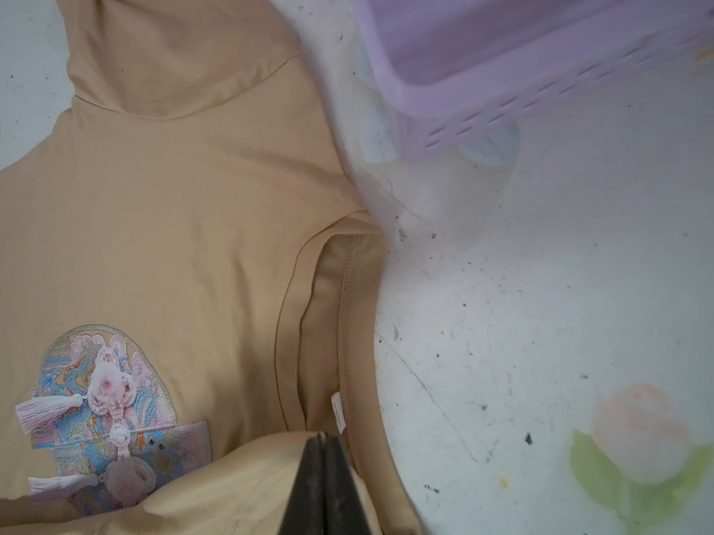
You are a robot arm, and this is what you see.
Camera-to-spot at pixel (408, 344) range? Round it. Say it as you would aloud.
seven inches
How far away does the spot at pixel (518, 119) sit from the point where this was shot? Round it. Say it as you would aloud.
seven inches
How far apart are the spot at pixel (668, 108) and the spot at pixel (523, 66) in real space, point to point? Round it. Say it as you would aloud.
five inches
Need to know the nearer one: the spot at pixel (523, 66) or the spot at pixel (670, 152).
the spot at pixel (523, 66)
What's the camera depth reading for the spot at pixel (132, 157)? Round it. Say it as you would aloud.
eight inches
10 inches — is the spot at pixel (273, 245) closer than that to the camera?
yes
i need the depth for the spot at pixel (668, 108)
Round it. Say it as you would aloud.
seven inches
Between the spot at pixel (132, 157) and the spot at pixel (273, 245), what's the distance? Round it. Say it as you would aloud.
five inches
